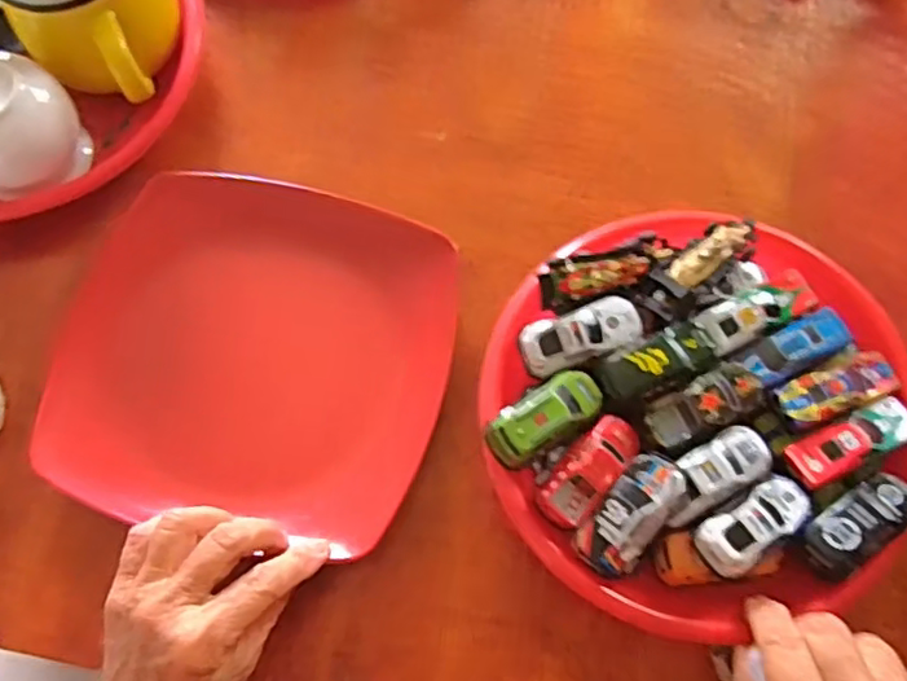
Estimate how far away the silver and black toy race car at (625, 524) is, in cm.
36.9
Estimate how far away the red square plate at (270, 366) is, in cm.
43.1
